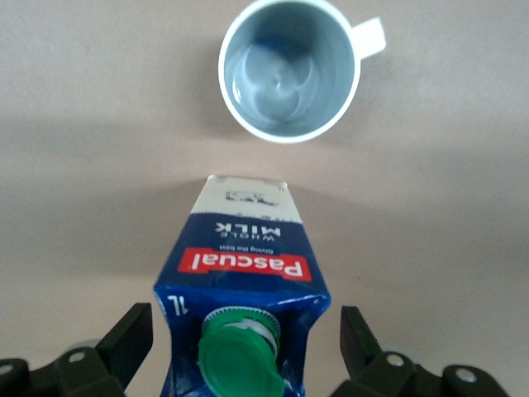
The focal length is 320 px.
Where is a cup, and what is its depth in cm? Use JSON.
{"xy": [291, 55], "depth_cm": 26.6}
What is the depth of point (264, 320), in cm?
12.4
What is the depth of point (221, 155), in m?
0.292
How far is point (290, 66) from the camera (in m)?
0.269
